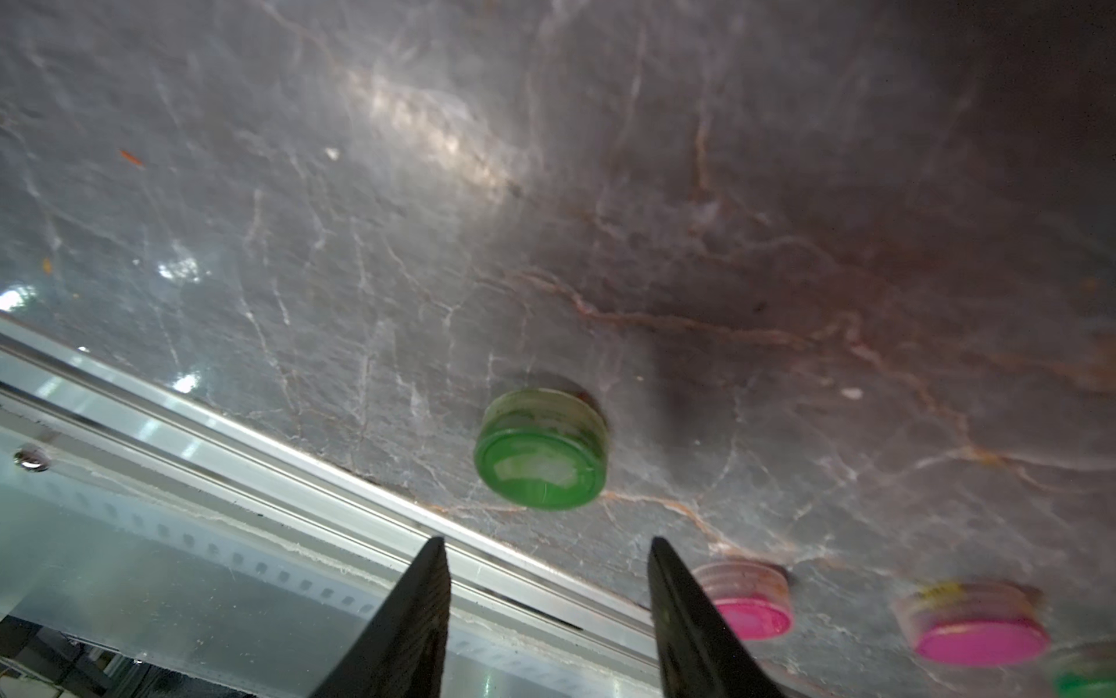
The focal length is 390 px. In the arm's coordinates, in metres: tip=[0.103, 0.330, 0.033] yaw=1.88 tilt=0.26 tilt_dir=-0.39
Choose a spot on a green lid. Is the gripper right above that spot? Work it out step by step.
Green lid: at (542, 450)
Spot straight below the gripper: (561, 511)
Offset right in the image ≈ -0.004 m
Offset up in the image ≈ 0.023 m
Image right, in the arm's axes = (cos(yaw), sin(yaw)) = (cos(1.88), sin(1.88)) = (-0.304, 0.953)
Image up, in the arm's axes = (-sin(yaw), cos(yaw)) = (-0.953, -0.304)
Move = offset right · image right + offset up · image up = -0.004 · (-0.304, 0.953) + 0.023 · (-0.953, -0.304) = (-0.021, -0.011) m
New position = tip + move = (0.103, 0.330) + (-0.021, -0.011) = (0.082, 0.319) m
Distance to move = √((-0.021)² + (-0.011)²) = 0.024 m
Lined up (within 0.02 m)? 0.024 ≥ 0.02, so no
